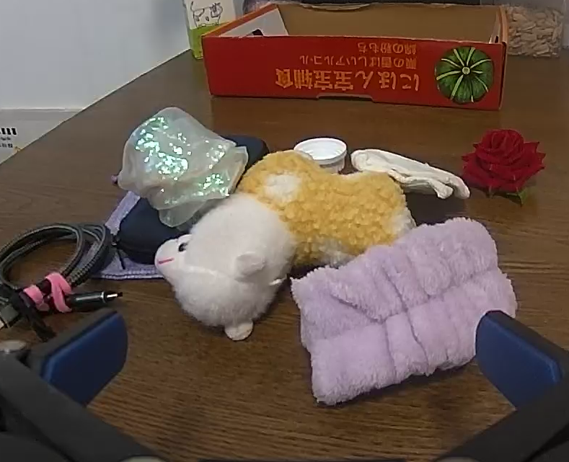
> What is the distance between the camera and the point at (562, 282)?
Approximately 26.7cm
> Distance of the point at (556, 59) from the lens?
Approximately 62.9cm
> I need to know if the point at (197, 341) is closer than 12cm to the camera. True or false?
False
